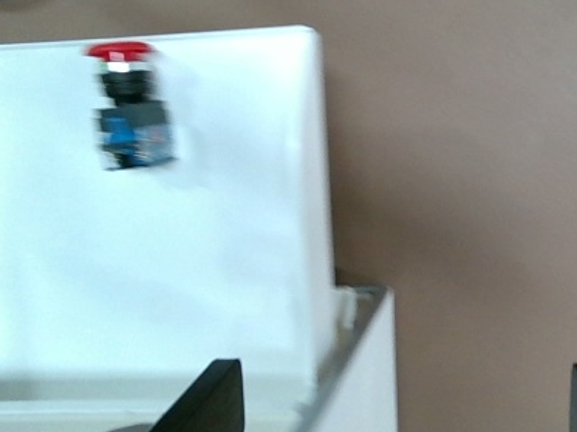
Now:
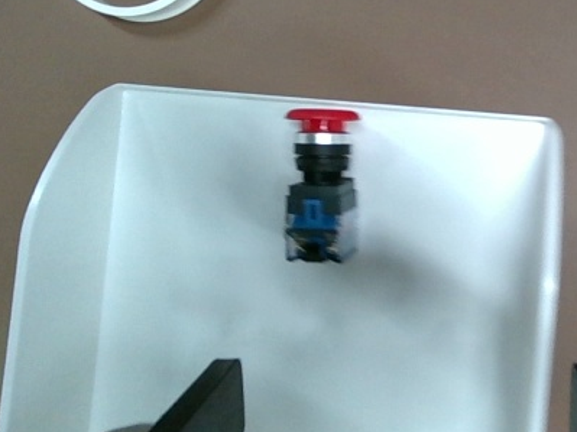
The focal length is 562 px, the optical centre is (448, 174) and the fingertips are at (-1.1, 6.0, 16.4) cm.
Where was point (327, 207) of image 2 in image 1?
[131, 123]
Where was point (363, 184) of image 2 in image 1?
[174, 104]
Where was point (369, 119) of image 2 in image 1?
[164, 48]
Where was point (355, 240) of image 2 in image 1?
[170, 150]
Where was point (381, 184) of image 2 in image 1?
[190, 103]
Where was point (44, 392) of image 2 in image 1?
out of view
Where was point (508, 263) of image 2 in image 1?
[291, 152]
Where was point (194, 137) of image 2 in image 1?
[26, 85]
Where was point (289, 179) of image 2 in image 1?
[101, 105]
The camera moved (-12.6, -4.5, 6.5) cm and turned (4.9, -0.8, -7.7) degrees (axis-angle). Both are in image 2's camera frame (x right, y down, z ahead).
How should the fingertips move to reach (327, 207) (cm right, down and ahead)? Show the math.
Match in image 1: (131, 123)
Lens distortion: small
With the camera's turn undone = (131, 123) rotated by (-4.9, 0.8, 7.7) degrees = (150, 130)
Shift in x = 150 - 327 = -177 px
Pixels from centre = 150 - 448 = -298 px
Depth = (focal length * move right - pixels from centre * move ahead) / shift = (562 * (-12.6) - (-298) * 6.5) / (-177) = (-7081.2 - (-1937)) / (-177) = -5144.2 / (-177) = 29.1 cm
Right of the camera = (x - centre x) * depth / focal length = (327 - 448) * 29.1 / 562 = -6.3 cm
Down from the camera = (y - centre y) * depth / focal length = (207 - 174) * 29.1 / 562 = 1.7 cm
From the fingertips = (right, down, depth) - fingertips = (-6.3, 1.7, 29.1) - (-1.1, 6.0, 16.4) = (-5.2, -4.3, 12.7) cm
Between the fingers? no
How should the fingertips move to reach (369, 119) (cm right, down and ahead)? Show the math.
Match in image 1: (164, 48)
Lens distortion: small
With the camera's turn undone = (164, 48) rotated by (-4.9, 0.8, 7.7) degrees = (194, 63)
Shift in x = 194 - 369 = -175 px
Pixels from centre = 194 - 448 = -254 px
Depth = (focal length * move right - pixels from centre * move ahead) / shift = (562 * (-12.6) - (-254) * 6.5) / (-175) = (-7081.2 - (-1651)) / (-175) = -5430.2 / (-175) = 31.0 cm
Right of the camera = (x - centre x) * depth / focal length = (369 - 448) * 31.0 / 562 = -4.4 cm
Down from the camera = (y - centre y) * depth / focal length = (119 - 174) * 31.0 / 562 = -3.0 cm
From the fingertips = (right, down, depth) - fingertips = (-4.4, -3.0, 31.0) - (-1.1, 6.0, 16.4) = (-3.3, -9.0, 14.6) cm
Between the fingers? no
